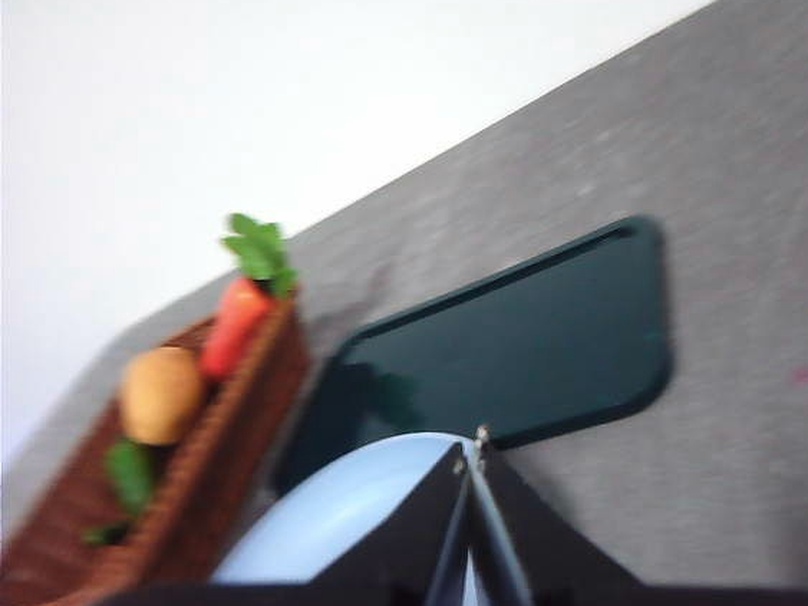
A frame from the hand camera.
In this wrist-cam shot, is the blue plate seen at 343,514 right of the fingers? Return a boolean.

False

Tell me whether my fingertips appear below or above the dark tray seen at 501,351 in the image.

In the image, the fingertips are below the dark tray seen at 501,351.

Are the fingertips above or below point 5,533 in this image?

The fingertips appear above point 5,533 in the image.

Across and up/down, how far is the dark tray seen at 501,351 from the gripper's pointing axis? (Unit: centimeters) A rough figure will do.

To line the gripper up with the dark tray seen at 501,351 in its own frame, it should move 2 cm to the right and 8 cm down.

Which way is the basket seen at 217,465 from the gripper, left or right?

That's left.

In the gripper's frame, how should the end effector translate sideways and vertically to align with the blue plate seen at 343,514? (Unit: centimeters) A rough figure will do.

You'd move 7 cm to the left and 14 cm down.

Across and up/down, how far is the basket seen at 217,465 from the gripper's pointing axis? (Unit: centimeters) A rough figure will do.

The alignment correction needed for the basket seen at 217,465 in the gripper's frame is 15 cm to the left and 14 cm down.

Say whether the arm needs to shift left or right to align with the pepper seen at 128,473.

Left, that's it.

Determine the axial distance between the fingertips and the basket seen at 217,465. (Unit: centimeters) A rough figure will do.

Still 22 cm.

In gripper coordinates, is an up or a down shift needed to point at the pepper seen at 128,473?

For pointing at the pepper seen at 128,473, the required vertical shift in gripper coordinates is down.

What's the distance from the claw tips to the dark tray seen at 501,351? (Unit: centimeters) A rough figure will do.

The gap is 25 cm.

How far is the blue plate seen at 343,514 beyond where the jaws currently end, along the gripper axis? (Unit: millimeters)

I'd say 174 mm.

